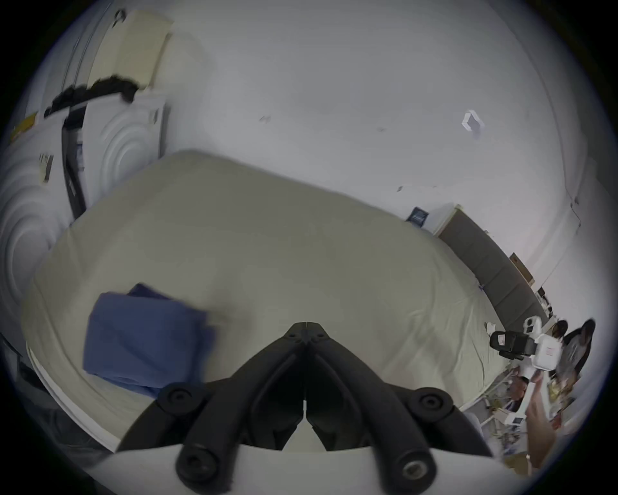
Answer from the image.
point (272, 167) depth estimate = 1007 millimeters
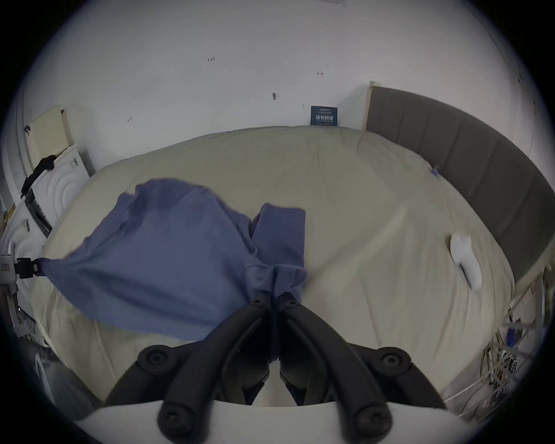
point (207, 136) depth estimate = 758 millimeters
